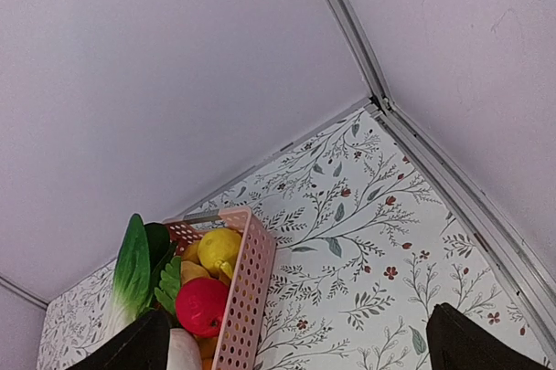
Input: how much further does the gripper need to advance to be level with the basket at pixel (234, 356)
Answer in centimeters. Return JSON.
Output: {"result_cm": 12.9}
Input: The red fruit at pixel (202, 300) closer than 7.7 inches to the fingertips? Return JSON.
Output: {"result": false}
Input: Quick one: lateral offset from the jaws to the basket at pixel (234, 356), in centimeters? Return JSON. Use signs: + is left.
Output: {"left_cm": 7.0}
